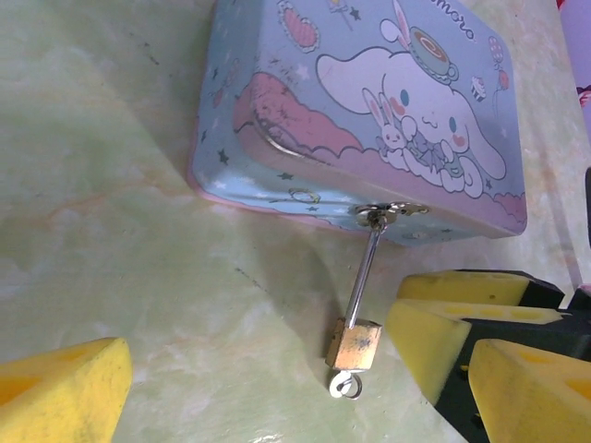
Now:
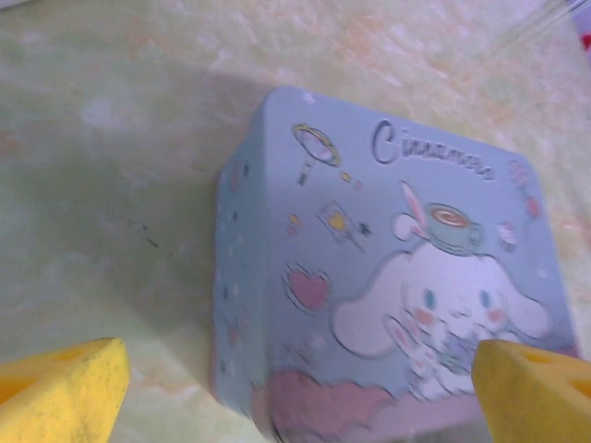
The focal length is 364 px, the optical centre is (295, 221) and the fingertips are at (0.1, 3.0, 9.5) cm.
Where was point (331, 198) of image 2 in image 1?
out of view
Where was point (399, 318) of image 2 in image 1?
[376, 96]
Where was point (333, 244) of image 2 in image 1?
[326, 9]
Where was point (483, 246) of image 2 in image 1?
[457, 84]
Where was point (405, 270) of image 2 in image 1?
[387, 64]
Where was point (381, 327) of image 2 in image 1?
[360, 93]
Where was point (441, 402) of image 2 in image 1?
[404, 174]
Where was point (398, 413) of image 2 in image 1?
[365, 160]
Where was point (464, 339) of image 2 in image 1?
[429, 142]
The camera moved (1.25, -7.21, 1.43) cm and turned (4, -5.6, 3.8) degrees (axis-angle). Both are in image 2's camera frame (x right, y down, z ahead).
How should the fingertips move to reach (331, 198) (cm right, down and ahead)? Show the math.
Match in image 1: out of view, so can't triangulate
Depth ≈ 13.5 cm
Right of the camera = (x − centre x) × depth ÷ focal length = (331 − 295) × 13.5 ÷ 364 = 1.3 cm
Down from the camera = (y − centre y) × depth ÷ focal length = (198 − 221) × 13.5 ÷ 364 = -0.9 cm
Offset = (right, down, depth) − fingertips = (1.3, -0.9, 13.5) − (0.1, 3.0, 9.5) = (1.2, -3.9, 4.0) cm
Between the fingers? no
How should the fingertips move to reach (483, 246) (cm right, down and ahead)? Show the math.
Match in image 1: (457, 84)
Lens distortion: small
Corrected for the turn = (457, 84) rotated by (-4, 5.6, -3.8) degrees = (488, 95)
Parallax in y = 95 − 246 = -151 px
Pixels from centre = 95 − 221 = -126 px
Depth = (focal length × move down − pixels from centre × move ahead) ÷ parallax = (364 × (-7.21) − (-126) × 1.43) ÷ (-151) = (-2624.44 − (-180.18)) ÷ (-151) = -2444.26 ÷ (-151) = 16.2 cm
Right of the camera = (x − centre x) × depth ÷ focal length = (483 − 295) × 16.2 ÷ 364 = 8.4 cm
Down from the camera = (y − centre y) × depth ÷ focal length = (246 − 221) × 16.2 ÷ 364 = 1.1 cm
Offset = (right, down, depth) − fingertips = (8.4, 1.1, 16.2) − (0.1, 3.0, 9.5) = (8.3, -1.9, 6.7) cm
Between the fingers? no
